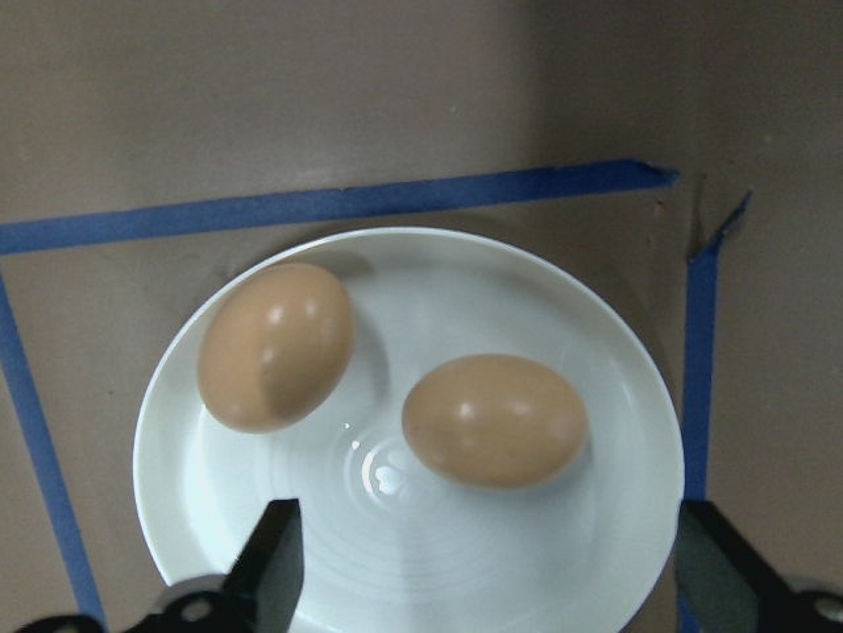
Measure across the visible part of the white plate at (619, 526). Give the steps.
True span ≈ 17.5 cm
Opposite edges: (136, 429), (679, 429)
Span in the image = 679 − 136 = 543 px
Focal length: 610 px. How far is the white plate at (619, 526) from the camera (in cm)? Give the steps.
Distance = focal length × true span ÷ span in the image = 610 × 17.5 ÷ 543 = 19.7 cm
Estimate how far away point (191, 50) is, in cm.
18.1
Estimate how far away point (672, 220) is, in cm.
19.4
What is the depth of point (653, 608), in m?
0.236
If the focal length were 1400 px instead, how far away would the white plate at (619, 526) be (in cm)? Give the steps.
Distance = focal length × true span ÷ span in the image = 1400 × 17.5 ÷ 543 = 45.1 cm
